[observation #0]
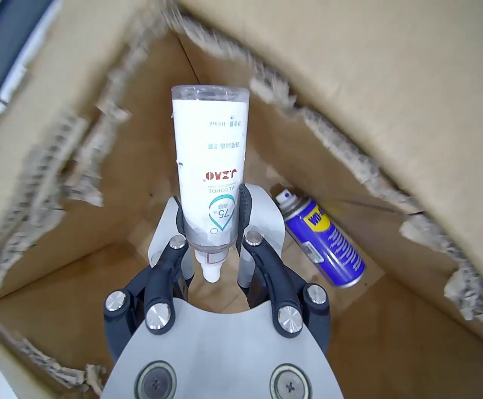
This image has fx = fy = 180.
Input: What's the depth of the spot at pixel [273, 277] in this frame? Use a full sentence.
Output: From the lens, the spot at pixel [273, 277] is about 2.9 inches away.
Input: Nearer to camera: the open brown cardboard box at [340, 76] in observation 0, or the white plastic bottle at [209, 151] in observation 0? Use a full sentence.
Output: Weighing the open brown cardboard box at [340, 76] in observation 0 against the white plastic bottle at [209, 151] in observation 0 for camera distance, the nearer is the open brown cardboard box.
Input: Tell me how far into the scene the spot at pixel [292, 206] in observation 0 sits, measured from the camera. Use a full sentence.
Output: Relative to the camera, the spot at pixel [292, 206] in observation 0 sits at a depth of 7.3 inches.
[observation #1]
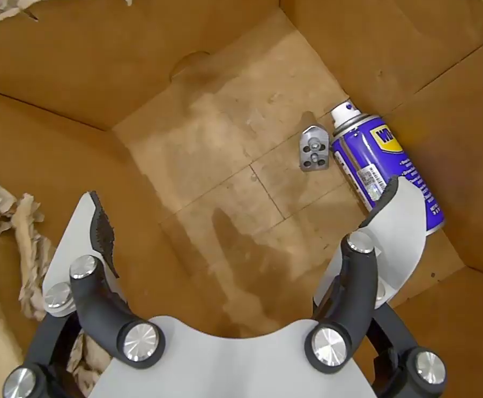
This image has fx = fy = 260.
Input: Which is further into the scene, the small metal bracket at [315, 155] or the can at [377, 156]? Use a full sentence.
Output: Of the small metal bracket at [315, 155] and the can at [377, 156], the one with the larger depth is the small metal bracket.
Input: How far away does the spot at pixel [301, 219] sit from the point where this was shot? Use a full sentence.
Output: The camera's distance to the spot at pixel [301, 219] comes out to 9.3 inches.
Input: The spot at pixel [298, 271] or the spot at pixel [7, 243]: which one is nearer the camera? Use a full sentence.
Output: Out of the spot at pixel [298, 271] and the spot at pixel [7, 243], closest to the camera is the spot at pixel [7, 243].
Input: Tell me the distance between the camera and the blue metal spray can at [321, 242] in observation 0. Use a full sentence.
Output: The distance between the lens and the blue metal spray can at [321, 242] in observation 0 is 7.1 inches.
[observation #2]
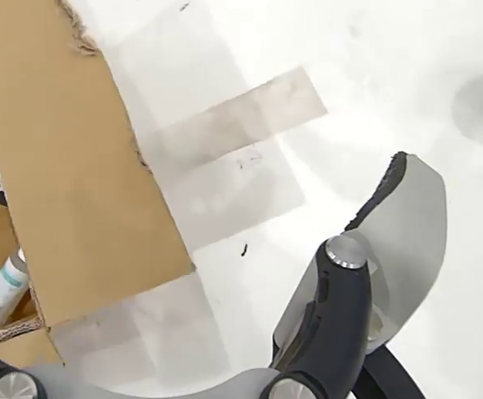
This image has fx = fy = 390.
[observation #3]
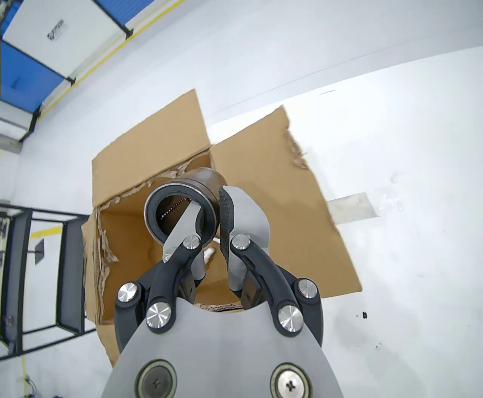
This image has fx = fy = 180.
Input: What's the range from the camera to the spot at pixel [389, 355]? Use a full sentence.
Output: The spot at pixel [389, 355] sits 9.9 inches from the camera.
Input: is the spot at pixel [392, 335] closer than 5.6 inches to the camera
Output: nope
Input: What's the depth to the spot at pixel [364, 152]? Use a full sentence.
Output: The distance between the lens and the spot at pixel [364, 152] is 13.0 inches.
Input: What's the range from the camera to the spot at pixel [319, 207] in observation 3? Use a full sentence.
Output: The spot at pixel [319, 207] in observation 3 lies at roughly 7.7 inches from the camera.
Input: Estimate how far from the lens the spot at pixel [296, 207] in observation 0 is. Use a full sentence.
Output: The image puts the spot at pixel [296, 207] in observation 0 at a depth of 7.2 inches.
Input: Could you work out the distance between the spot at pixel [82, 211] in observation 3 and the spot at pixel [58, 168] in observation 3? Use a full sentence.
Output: The straight-line distance between the spot at pixel [82, 211] in observation 3 and the spot at pixel [58, 168] in observation 3 is 40.7 inches.
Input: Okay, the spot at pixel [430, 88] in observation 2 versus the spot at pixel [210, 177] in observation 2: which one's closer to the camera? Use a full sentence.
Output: In the comparison between the spot at pixel [430, 88] in observation 2 and the spot at pixel [210, 177] in observation 2, the closer to the camera is the spot at pixel [430, 88] in observation 2.
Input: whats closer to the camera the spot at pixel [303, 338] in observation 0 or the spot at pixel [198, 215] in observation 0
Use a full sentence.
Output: Measured from the camera, the closer of the spot at pixel [303, 338] in observation 0 and the spot at pixel [198, 215] in observation 0 is the spot at pixel [303, 338] in observation 0.
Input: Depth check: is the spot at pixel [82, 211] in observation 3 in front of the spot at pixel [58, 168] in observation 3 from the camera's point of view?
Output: yep
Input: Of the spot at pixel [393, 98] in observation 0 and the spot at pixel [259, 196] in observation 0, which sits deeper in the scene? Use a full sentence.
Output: Comparing the spot at pixel [393, 98] in observation 0 with the spot at pixel [259, 196] in observation 0, the object at greater depth is the spot at pixel [259, 196] in observation 0.
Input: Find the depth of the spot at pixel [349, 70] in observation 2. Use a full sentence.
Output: Relative to the camera, the spot at pixel [349, 70] in observation 2 sits at a depth of 12.9 inches.
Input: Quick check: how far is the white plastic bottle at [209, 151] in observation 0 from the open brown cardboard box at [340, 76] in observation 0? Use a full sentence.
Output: A string stretched from the white plastic bottle at [209, 151] in observation 0 to the open brown cardboard box at [340, 76] in observation 0 would measure 2.5 inches.
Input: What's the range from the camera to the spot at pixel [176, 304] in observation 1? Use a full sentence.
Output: The scene depth at the spot at pixel [176, 304] in observation 1 is 8.6 inches.
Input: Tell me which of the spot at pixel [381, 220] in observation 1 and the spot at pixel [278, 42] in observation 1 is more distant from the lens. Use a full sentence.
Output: Comparing the spot at pixel [278, 42] in observation 1 and the spot at pixel [381, 220] in observation 1, the more distant object is the spot at pixel [278, 42] in observation 1.
